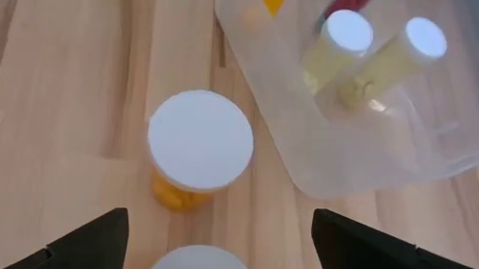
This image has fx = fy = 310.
The round white cap located at (348, 29): does the gripper go up or down in its camera picture to point straight at it?

Up.

is the round white cap located at (348, 29) on the gripper's right side

Yep

